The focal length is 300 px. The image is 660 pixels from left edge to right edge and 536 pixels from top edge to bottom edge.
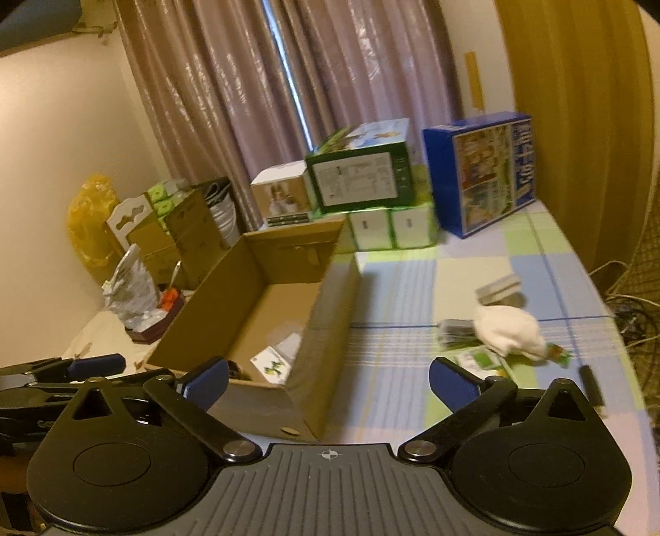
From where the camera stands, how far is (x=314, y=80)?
129.9 cm

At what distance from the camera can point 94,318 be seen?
55.92 inches

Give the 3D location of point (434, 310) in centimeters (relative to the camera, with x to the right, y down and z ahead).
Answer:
(17.0, 3.9, 47.9)

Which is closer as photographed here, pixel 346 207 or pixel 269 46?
pixel 346 207

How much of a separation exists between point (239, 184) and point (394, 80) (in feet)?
3.449

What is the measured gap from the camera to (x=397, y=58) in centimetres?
118.2

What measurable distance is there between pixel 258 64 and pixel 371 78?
60.4cm

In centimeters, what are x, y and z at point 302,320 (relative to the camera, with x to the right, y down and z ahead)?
(-4.6, 6.0, 54.3)

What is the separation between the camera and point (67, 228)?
1.234 m

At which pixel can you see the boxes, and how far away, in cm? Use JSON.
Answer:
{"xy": [371, 173], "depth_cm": 55.6}

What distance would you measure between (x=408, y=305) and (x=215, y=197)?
4.569 ft

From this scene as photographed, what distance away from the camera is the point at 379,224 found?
2.018 feet

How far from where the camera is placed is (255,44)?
121.9 cm

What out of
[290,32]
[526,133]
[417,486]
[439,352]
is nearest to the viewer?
[417,486]

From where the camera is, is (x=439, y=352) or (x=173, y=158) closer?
(x=439, y=352)

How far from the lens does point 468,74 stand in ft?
2.778

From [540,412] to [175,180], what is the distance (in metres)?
1.723

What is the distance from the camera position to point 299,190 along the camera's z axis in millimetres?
653
